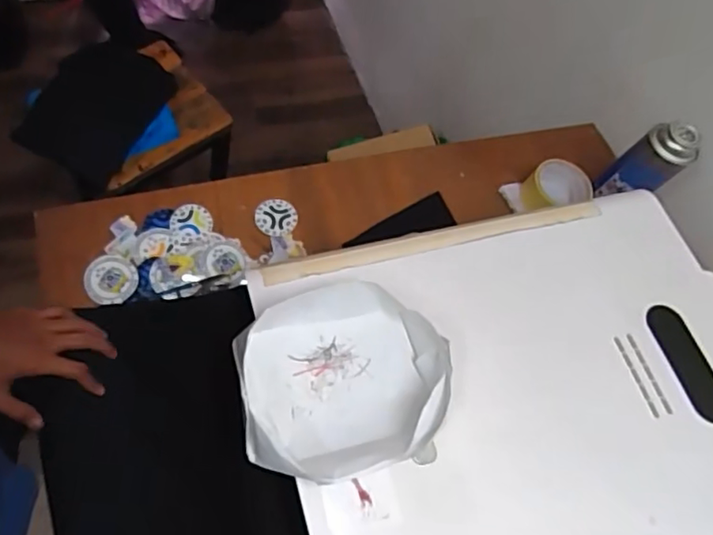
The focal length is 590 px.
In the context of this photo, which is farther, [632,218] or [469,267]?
[632,218]

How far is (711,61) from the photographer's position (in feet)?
5.206

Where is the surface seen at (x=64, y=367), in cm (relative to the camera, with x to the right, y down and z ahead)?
(-32.8, 11.1, 62.5)

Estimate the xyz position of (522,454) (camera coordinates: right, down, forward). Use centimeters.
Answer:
(14.9, 17.1, 59.4)

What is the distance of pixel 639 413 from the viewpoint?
63.8 cm

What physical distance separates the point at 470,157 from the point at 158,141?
603 mm

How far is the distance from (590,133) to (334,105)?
1030mm

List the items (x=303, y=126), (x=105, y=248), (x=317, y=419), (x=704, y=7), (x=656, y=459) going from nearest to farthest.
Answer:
(x=317, y=419), (x=656, y=459), (x=105, y=248), (x=704, y=7), (x=303, y=126)

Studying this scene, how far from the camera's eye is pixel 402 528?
0.540m

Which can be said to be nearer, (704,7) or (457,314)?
(457,314)

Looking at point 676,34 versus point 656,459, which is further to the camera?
point 676,34

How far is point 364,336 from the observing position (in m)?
0.598

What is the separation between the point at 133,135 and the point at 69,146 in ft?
0.457

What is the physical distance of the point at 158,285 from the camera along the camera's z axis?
0.734 meters

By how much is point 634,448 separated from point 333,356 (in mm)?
301

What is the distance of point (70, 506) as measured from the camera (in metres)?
0.649

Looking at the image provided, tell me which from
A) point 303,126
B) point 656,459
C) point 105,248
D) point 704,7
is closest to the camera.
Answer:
point 656,459

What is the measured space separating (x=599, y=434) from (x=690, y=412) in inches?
4.02

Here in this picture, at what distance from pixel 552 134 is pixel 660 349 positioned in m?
0.458

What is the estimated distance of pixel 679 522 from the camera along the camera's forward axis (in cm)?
60.2

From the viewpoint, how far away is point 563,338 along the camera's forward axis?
65.0 centimetres

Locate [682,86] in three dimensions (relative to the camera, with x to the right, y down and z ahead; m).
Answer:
(0.859, -0.497, 1.677)

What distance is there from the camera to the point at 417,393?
58.8cm
